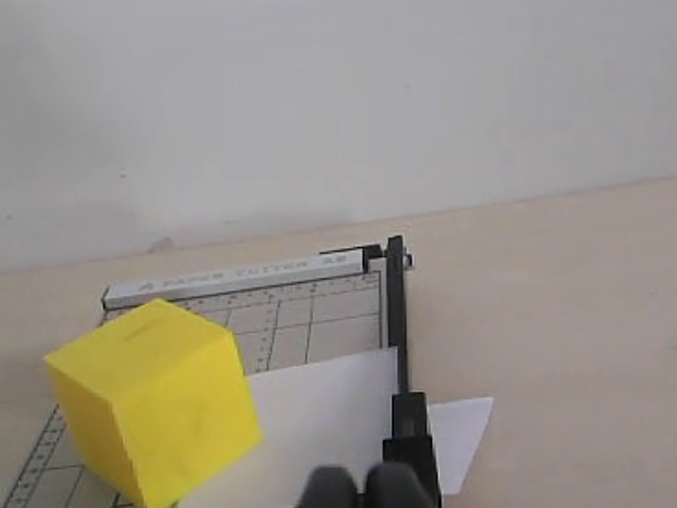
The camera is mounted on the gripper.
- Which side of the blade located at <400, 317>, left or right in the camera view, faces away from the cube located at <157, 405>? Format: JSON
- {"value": "right"}
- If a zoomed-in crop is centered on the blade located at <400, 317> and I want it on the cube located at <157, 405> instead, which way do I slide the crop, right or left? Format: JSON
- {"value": "left"}
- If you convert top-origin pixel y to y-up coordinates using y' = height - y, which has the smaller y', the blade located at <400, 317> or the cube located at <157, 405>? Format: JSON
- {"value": "the cube"}
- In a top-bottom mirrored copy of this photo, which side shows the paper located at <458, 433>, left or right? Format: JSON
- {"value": "right"}
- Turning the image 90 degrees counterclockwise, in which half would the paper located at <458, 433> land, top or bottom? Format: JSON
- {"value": "top"}
